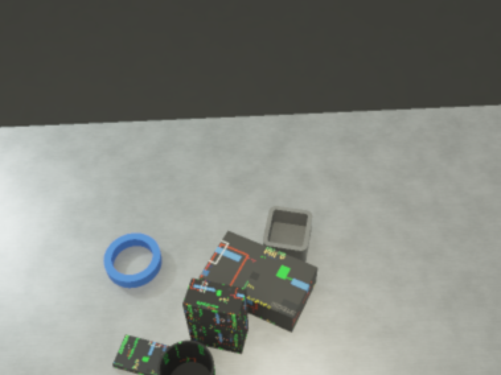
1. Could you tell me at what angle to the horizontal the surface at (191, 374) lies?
0°.
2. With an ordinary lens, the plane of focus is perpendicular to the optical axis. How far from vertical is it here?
52°.
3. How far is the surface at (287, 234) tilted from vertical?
90°.
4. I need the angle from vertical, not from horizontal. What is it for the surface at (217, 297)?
90°.
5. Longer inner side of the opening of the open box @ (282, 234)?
3 in.
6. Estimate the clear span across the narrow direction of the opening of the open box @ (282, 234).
3 in.
